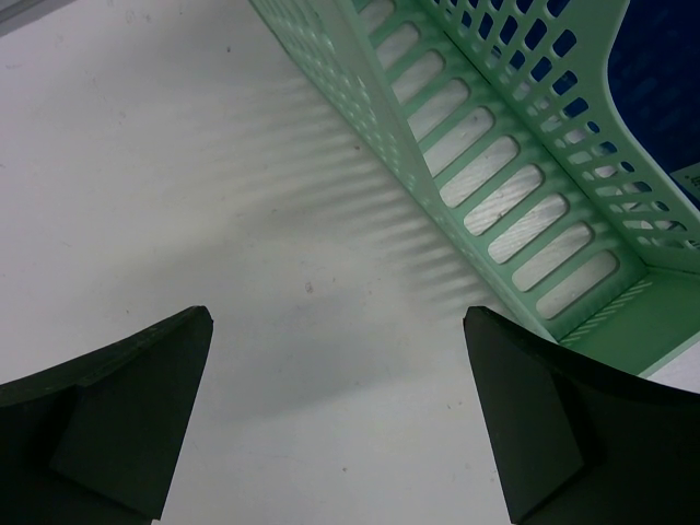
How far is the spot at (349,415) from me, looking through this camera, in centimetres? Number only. 29.5
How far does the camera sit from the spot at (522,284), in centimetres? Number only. 27.1
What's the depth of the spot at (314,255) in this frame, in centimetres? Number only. 28.5
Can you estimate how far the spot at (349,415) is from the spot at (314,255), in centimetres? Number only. 11.3
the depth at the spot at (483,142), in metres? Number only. 0.264
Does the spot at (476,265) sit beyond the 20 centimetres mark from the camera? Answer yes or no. Yes
